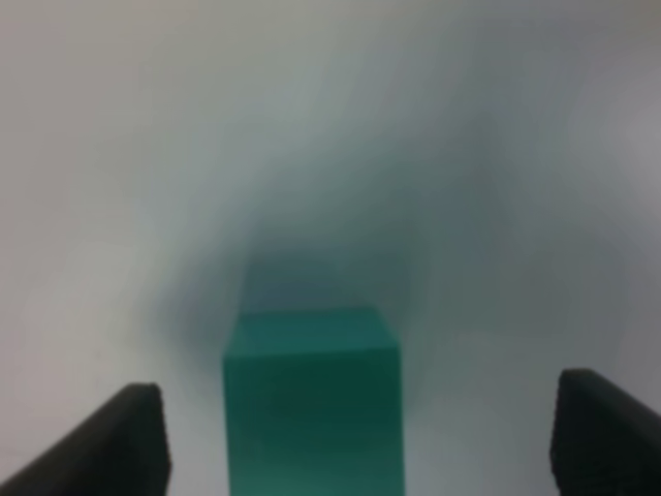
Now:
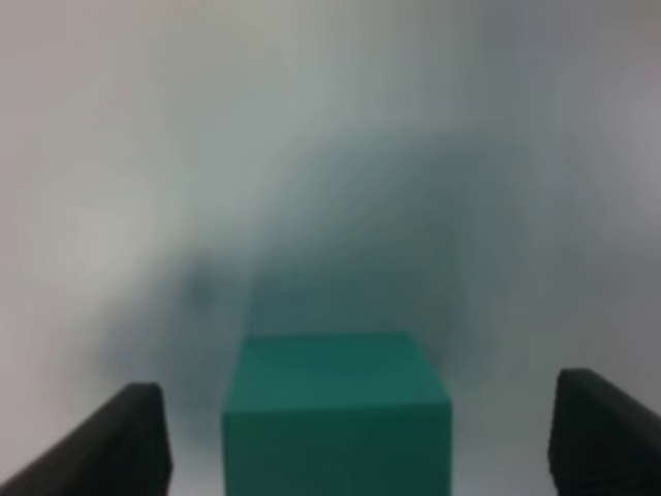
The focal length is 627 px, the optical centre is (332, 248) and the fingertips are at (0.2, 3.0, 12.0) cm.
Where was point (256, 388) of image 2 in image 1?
[250, 344]
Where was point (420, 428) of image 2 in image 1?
[377, 369]
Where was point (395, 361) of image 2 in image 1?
[362, 326]
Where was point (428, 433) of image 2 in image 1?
[383, 373]
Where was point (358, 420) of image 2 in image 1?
[329, 362]
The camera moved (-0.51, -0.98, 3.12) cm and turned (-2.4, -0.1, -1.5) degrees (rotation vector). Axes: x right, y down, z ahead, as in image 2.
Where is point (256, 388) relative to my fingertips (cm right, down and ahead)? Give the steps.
Same point in image 1: (250, 344)
Lens distortion: small
With the camera's turn undone = (250, 344) rotated by (2.4, 0.1, 1.5) degrees = (249, 315)
Shift in y = 315 − 388 = -73 px
Pixels from centre = 315 − 248 = 67 px
Depth = (focal length × move down − pixels from centre × move ahead) ÷ shift = (627 × (-0.98) − 67 × 3.12) ÷ (-73) = (-614.46 − 209.04) ÷ (-73) = -823.5 ÷ (-73) = 11.3 cm
Right of the camera = (x − centre x) × depth ÷ focal length = (256 − 332) × 11.3 ÷ 627 = -1.4 cm
Down from the camera = (y − centre y) × depth ÷ focal length = (388 − 248) × 11.3 ÷ 627 = 2.5 cm
Offset = (right, down, depth) − fingertips = (-1.4, 2.5, 11.3) − (0.2, 3.0, 12.0) = (-1.6, -0.5, -0.7) cm
Is that point where the fingertips would close? yes
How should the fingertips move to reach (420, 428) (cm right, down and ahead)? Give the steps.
Same point in image 1: (377, 369)
Lens distortion: small
With the camera's turn undone = (377, 369) rotated by (2.4, 0.1, 1.5) degrees = (375, 343)
Shift in y = 343 − 428 = -85 px
Pixels from centre = 343 − 248 = 95 px
Depth = (focal length × move down − pixels from centre × move ahead) ÷ shift = (627 × (-0.98) − 95 × 3.12) ÷ (-85) = (-614.46 − 296.4) ÷ (-85) = -910.86 ÷ (-85) = 10.7 cm
Right of the camera = (x − centre x) × depth ÷ focal length = (420 − 332) × 10.7 ÷ 627 = 1.5 cm
Down from the camera = (y − centre y) × depth ÷ focal length = (428 − 248) × 10.7 ÷ 627 = 3.1 cm
Offset = (right, down, depth) − fingertips = (1.5, 3.1, 10.7) − (0.2, 3.0, 12.0) = (1.3, 0.1, -1.3) cm
Is that point where the fingertips would close? yes
